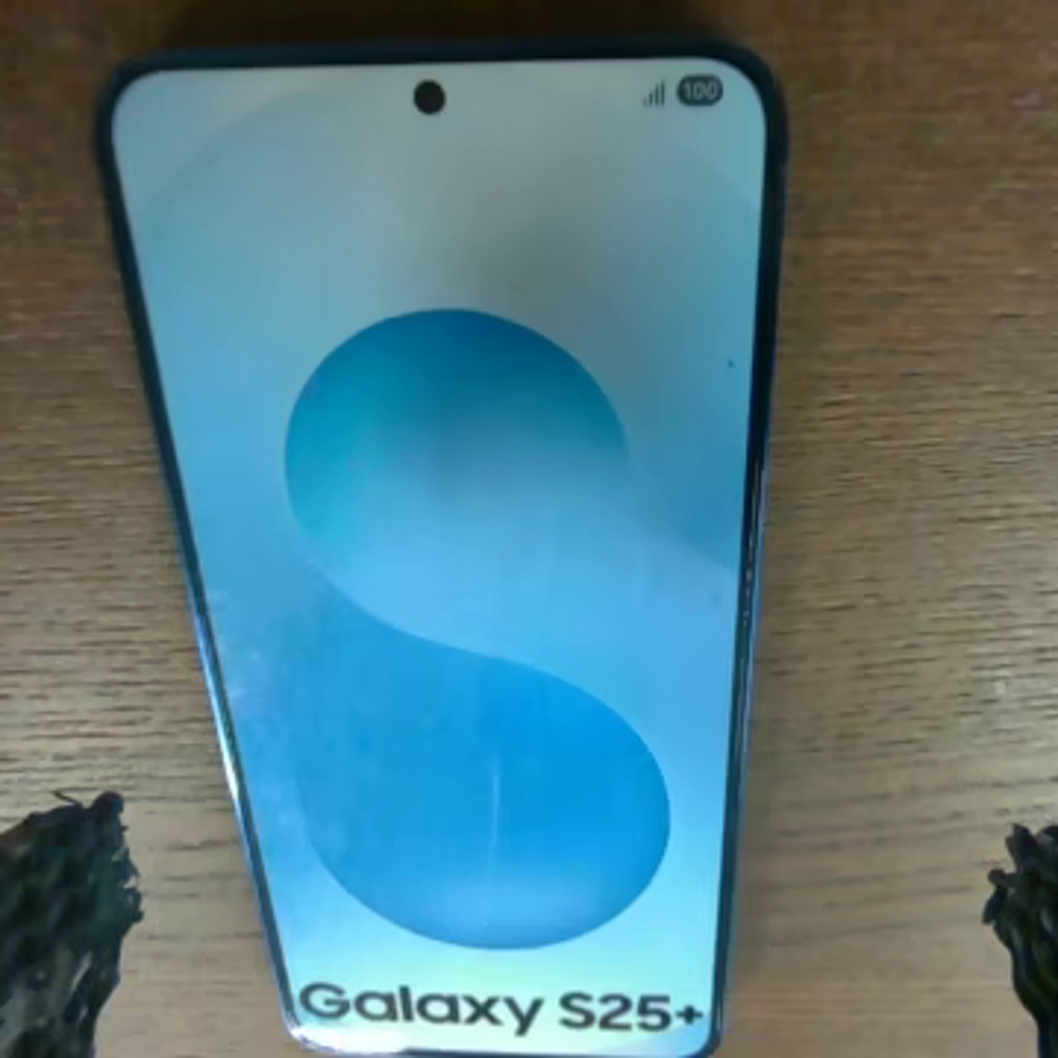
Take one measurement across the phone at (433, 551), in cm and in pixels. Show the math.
Real span ≈ 7.7 cm
Edge pixels: (183, 551), (756, 551)
Apparent span = 756 − 183 = 573 px
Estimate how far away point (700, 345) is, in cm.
11.1
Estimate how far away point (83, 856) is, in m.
0.088
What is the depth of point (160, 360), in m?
0.116
